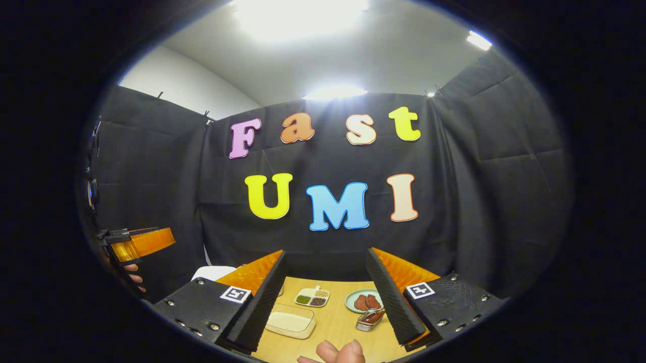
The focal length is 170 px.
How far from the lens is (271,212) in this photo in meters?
0.933

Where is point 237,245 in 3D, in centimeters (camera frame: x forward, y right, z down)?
(93.6, -59.0, 47.0)

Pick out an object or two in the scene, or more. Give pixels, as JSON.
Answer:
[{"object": "rice tub", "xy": [290, 322]}, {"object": "small metal holder", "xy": [370, 318]}]

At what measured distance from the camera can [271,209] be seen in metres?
0.935

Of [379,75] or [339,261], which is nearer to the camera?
[339,261]

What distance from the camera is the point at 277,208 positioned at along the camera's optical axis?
93.2cm

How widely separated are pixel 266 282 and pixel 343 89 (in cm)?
317.2

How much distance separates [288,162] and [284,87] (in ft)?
7.636

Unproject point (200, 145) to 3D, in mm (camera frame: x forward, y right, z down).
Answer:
(1012, -1017, -367)

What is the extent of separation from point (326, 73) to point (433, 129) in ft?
6.890

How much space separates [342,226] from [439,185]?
0.655m

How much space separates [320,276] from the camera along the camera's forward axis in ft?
2.881

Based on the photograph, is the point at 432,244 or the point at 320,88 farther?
the point at 320,88

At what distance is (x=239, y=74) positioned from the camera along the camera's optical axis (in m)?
1.741

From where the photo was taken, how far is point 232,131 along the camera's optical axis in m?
1.031

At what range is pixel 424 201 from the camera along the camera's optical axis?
822 mm

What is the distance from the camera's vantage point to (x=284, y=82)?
7.206ft

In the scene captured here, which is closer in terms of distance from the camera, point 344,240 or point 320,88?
point 344,240
